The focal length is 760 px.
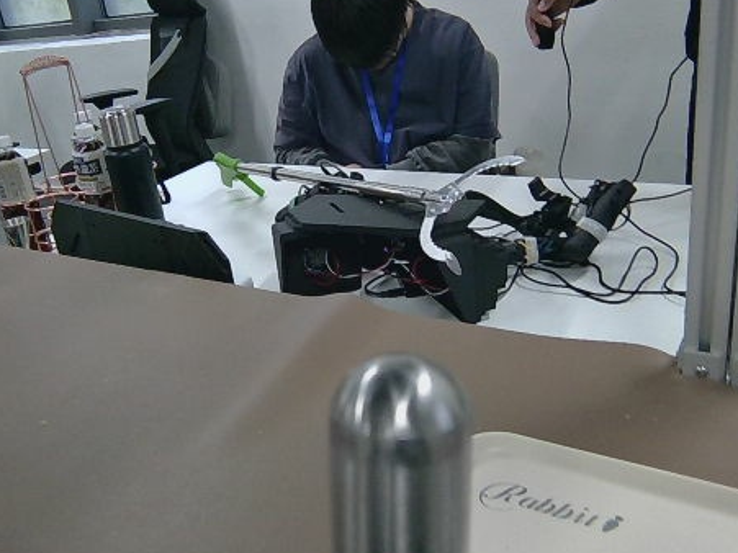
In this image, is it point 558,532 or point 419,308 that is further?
point 419,308

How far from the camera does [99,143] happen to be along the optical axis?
124.0cm

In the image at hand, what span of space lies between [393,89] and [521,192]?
0.633 metres

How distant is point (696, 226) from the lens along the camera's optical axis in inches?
21.32

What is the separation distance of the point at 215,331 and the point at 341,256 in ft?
0.943

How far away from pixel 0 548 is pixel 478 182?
0.931 metres

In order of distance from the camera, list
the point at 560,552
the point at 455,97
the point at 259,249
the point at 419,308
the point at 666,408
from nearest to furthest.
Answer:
the point at 560,552 < the point at 666,408 < the point at 419,308 < the point at 259,249 < the point at 455,97

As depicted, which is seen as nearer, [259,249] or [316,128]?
[259,249]

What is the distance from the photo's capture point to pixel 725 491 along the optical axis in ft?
1.547

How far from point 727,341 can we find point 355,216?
490mm

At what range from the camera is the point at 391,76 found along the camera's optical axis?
1717mm

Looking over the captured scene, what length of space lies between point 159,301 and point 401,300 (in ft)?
1.072

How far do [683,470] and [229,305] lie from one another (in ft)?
1.558

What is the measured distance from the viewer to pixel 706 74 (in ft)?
1.623

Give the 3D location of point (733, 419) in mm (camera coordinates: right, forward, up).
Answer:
(254, 541, -100)

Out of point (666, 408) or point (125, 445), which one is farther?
point (125, 445)

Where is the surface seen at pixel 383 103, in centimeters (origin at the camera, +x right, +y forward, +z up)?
(3.4, 174.5, 40.0)

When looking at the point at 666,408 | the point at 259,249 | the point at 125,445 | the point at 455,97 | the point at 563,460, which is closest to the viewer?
the point at 563,460

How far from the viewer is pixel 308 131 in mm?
1801

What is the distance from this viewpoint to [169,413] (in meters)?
0.635

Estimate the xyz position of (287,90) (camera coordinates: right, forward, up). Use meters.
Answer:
(-0.196, 1.794, 0.445)

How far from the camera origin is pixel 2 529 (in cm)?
52.6

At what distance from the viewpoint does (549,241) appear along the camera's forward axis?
103.3 cm
